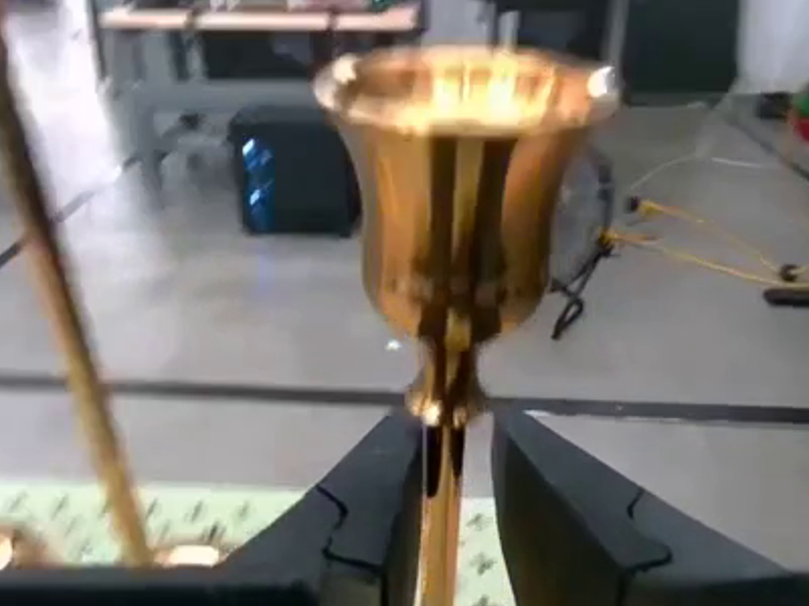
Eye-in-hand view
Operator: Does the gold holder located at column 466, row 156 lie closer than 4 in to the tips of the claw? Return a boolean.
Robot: true
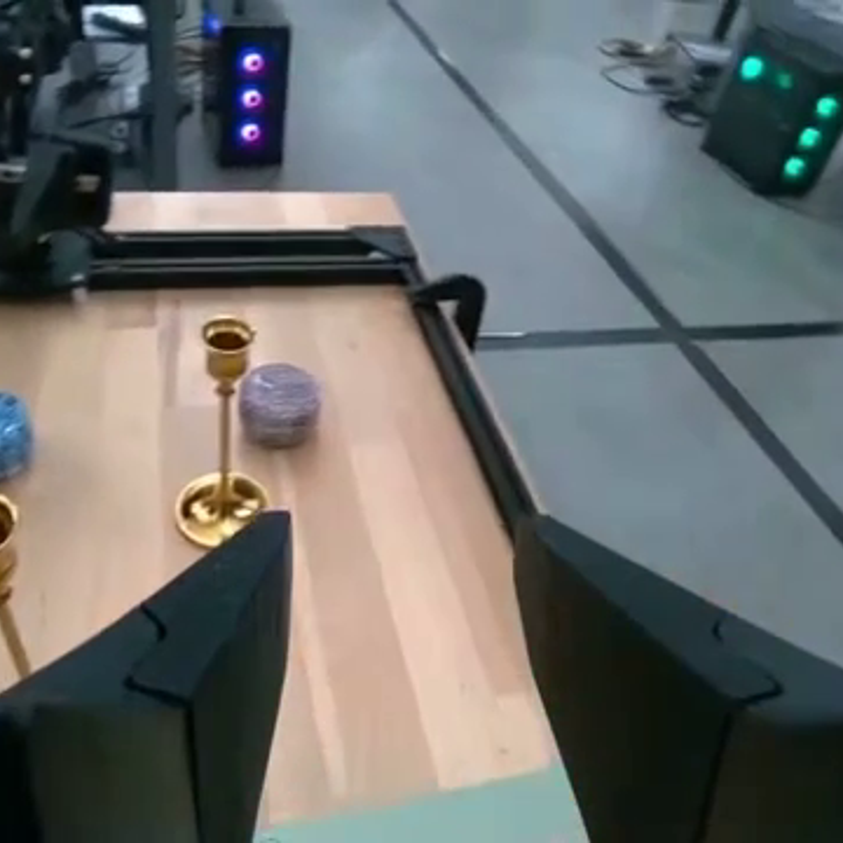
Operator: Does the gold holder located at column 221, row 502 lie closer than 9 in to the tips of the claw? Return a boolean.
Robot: false
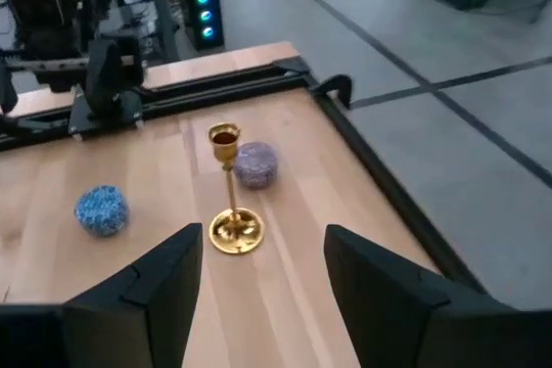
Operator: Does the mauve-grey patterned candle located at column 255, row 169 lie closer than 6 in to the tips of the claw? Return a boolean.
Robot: false
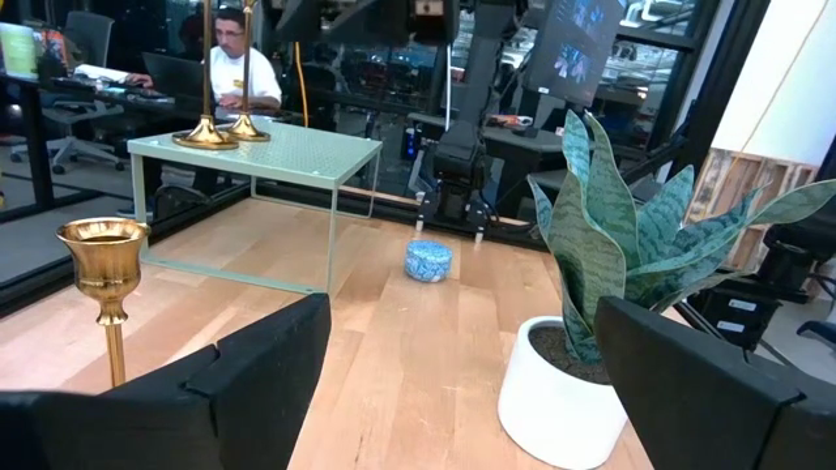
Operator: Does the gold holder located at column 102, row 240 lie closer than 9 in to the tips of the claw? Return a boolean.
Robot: true
